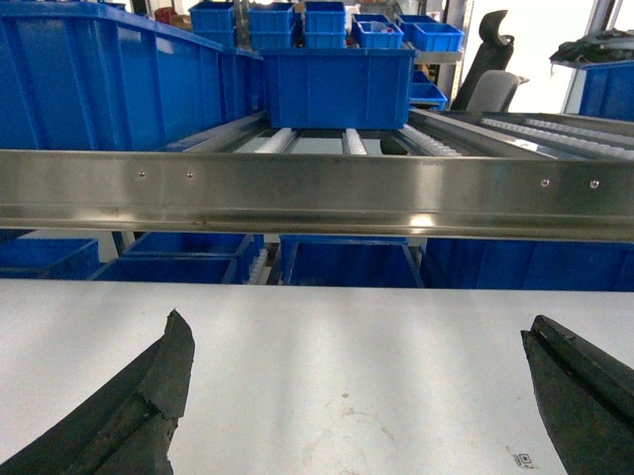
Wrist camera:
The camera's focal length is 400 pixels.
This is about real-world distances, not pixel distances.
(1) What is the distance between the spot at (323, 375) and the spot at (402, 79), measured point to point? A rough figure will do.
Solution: Roughly 0.72 m in a straight line.
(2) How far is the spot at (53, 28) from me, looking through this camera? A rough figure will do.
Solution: 0.41 m.
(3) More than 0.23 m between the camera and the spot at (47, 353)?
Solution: yes
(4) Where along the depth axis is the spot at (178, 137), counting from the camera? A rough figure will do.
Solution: Roughly 0.65 m.
